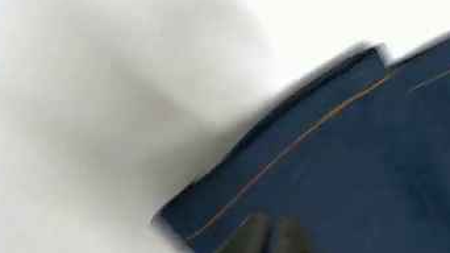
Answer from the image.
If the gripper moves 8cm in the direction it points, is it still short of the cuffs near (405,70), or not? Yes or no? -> Yes
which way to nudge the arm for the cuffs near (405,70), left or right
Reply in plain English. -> I'm going with right.
